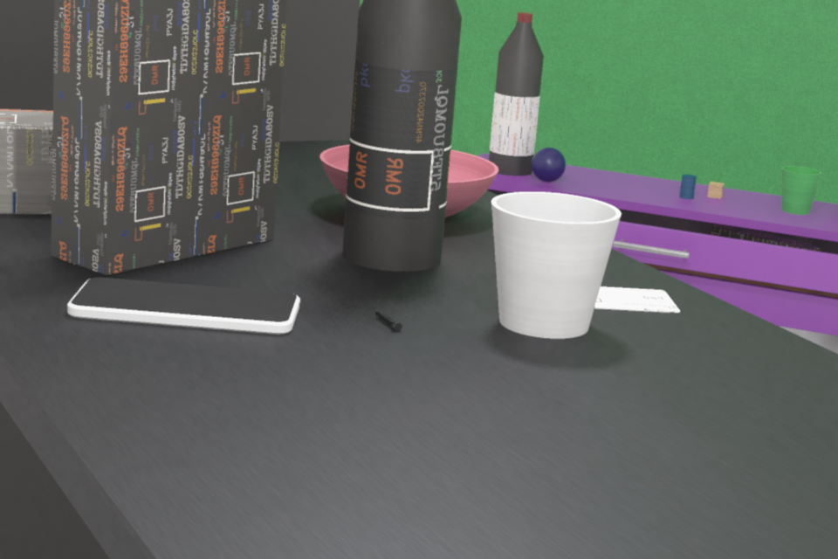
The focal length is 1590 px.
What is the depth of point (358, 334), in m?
1.029
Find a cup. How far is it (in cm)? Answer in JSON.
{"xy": [550, 260], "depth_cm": 103.0}
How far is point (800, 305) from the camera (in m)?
2.842
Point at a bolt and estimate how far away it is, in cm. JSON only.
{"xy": [389, 320], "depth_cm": 104.9}
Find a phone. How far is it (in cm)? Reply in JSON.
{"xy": [185, 306], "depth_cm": 103.2}
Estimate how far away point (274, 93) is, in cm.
120.2
